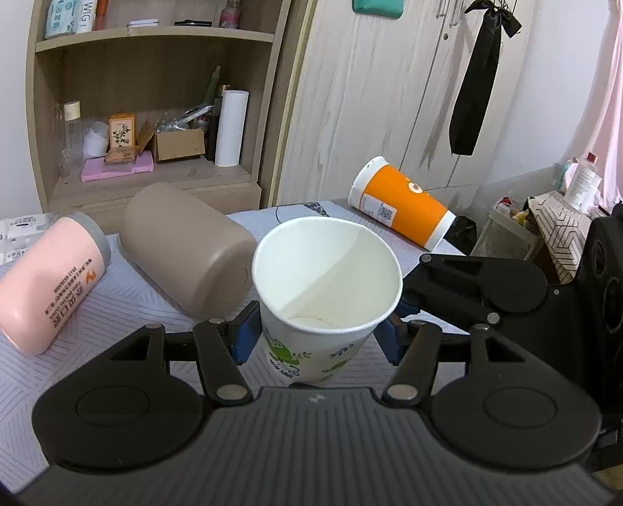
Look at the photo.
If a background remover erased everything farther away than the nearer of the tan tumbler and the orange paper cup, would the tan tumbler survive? yes
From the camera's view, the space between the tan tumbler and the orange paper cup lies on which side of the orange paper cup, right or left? left
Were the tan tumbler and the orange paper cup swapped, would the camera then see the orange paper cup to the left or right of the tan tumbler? left
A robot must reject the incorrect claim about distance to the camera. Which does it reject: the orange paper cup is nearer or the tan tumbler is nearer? the orange paper cup is nearer
